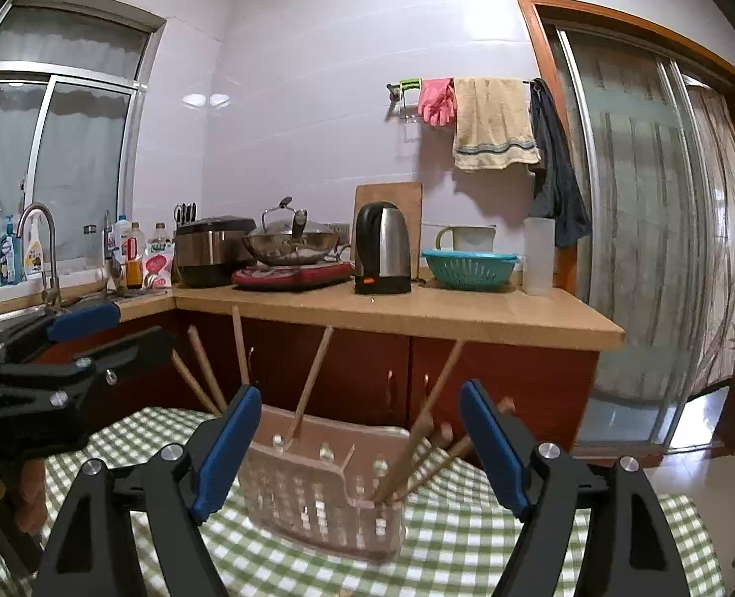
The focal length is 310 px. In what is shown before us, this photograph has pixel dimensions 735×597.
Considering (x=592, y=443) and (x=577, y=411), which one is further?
(x=592, y=443)

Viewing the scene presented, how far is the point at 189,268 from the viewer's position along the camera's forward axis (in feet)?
3.01

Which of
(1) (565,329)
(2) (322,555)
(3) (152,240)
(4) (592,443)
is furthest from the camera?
(4) (592,443)

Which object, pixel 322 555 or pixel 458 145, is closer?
pixel 322 555

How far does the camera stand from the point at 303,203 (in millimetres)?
1249

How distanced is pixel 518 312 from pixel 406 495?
456mm

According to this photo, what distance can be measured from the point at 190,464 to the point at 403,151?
3.862 feet

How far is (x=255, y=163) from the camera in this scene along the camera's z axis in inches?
51.74

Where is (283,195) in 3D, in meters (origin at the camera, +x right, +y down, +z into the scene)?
(-0.366, -0.454, 1.282)

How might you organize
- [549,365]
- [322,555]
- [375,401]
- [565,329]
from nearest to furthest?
[322,555] < [565,329] < [549,365] < [375,401]

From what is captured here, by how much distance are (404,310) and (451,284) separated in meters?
0.32

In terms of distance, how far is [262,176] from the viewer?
131.2cm

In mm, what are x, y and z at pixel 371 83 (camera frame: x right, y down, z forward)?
(24, -885, 1058)

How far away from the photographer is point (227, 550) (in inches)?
9.16

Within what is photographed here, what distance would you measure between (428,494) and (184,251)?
39.07 inches

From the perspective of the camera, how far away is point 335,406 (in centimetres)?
67.1

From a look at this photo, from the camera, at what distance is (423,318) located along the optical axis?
1.792ft

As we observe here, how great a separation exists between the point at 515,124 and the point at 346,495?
106.4 centimetres

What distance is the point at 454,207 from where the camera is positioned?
3.405ft

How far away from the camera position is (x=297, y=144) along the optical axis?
122.2cm

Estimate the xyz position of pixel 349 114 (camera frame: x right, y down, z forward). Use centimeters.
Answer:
(-6.7, -75.3, 111.6)

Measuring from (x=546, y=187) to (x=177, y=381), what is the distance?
52.14 inches
